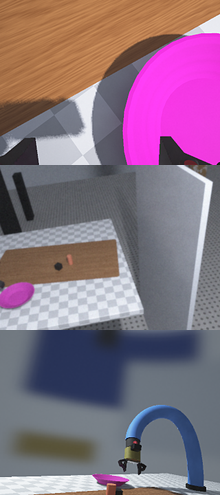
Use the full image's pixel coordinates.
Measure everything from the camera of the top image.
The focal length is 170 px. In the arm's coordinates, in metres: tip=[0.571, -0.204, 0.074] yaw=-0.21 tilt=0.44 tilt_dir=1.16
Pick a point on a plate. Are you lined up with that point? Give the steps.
Plate: pixel (216, 113)
Going straight down, the gripper lands at: (100, 138)
Error right in the image ≈ 0.098 m
Error up in the image ≈ 0.018 m
Image right, in the arm's axes = (cos(yaw), sin(yaw)) = (cos(-0.21), sin(-0.21)) = (0.978, -0.208)
Image up, in the arm's axes = (-sin(yaw), cos(yaw)) = (0.208, 0.978)
Move = error right × image right + error up × image up = 0.098 × (0.978, -0.208) + 0.018 × (0.208, 0.978) = (0.100, -0.003) m
Goal = tip + move = (0.571, -0.204) + (0.100, -0.003) = (0.671, -0.207) m
Length of the move = √(0.100² + (-0.003)²) = 0.100 m
Lined up (within 0.02 m)? 0.100 ≥ 0.02, so no
